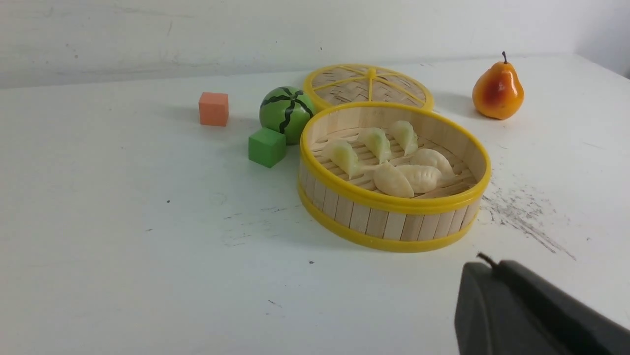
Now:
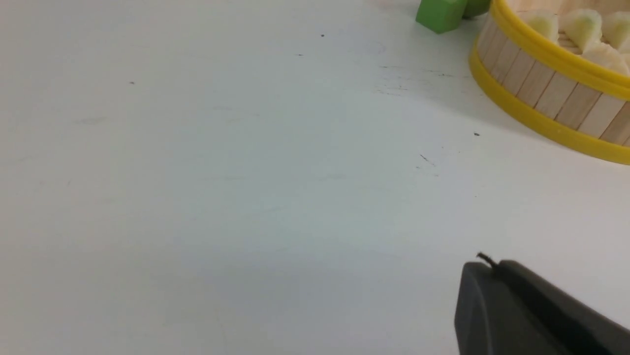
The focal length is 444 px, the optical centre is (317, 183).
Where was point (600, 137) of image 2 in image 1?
[400, 239]
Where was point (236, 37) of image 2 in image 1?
[90, 227]
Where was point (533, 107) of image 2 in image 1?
[348, 227]
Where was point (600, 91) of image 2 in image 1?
[387, 211]
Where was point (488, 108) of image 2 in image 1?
[317, 233]
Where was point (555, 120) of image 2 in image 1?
[366, 234]
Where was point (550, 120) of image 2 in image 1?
[362, 234]
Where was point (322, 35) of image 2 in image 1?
[169, 200]
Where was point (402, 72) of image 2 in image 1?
[244, 217]
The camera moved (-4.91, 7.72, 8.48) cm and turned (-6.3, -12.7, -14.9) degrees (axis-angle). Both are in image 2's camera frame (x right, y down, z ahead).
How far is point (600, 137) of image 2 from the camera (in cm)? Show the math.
In image 1: (400, 239)
Lens distortion: small
Without the rotation = (400, 239) rotated by (6.3, 12.7, 14.9) degrees = (493, 226)
Parallax in x = 493 - 600 = -107 px
Pixels from centre = 493 - 317 = 176 px
Depth = (focal length * move right - pixels from centre * move ahead) / parallax = (444 * (-4.91) - 176 * 8.48) / (-107) = (-2180.04 - 1492.48) / (-107) = -3672.52 / (-107) = 34.3 cm
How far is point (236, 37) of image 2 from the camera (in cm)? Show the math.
In image 1: (90, 227)
Lens distortion: small
Without the rotation = (90, 227) rotated by (6.3, 12.7, 14.9) degrees = (205, 134)
Parallax in y = 134 - 37 = 97 px
Pixels from centre = 134 - 183 = -49 px
Depth = (focal length * move down - pixels from centre * move ahead) / parallax = (444 * 7.72 - (-49) * 8.48) / 97 = (3427.68 - (-415.52)) / 97 = 3843.2 / 97 = 39.6 cm
